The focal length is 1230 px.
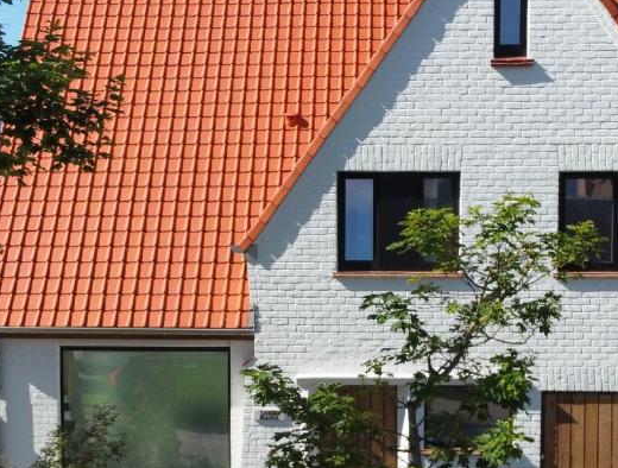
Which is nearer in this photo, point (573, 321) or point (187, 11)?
point (573, 321)

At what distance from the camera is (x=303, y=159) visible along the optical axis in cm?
1460

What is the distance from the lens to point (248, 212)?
16.1 m

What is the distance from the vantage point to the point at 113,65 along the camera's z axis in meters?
17.6

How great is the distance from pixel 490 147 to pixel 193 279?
397 cm

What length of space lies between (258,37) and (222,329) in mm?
5109

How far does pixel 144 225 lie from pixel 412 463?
6.35 m

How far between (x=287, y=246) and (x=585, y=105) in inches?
151

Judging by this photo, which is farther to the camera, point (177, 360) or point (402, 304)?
point (177, 360)

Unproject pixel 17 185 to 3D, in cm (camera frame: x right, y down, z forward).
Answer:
(-394, -66, 1643)

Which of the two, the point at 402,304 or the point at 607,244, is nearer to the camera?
the point at 402,304

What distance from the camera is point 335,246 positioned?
14758mm

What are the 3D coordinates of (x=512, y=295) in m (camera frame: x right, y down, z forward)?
(1.76, 0.54, 10.85)

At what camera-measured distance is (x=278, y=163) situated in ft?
54.3

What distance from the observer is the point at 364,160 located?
14740 millimetres

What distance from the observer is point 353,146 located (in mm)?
14747

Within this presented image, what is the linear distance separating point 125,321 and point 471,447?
6.04m

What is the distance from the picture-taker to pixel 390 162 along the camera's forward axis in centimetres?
1475

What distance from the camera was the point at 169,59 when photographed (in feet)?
58.2

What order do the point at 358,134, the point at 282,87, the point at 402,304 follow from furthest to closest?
1. the point at 282,87
2. the point at 358,134
3. the point at 402,304

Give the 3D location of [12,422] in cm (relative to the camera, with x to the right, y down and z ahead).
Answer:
(-378, 240, 1534)

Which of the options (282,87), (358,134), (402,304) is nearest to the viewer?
(402,304)

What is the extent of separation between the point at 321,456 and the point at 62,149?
3733mm
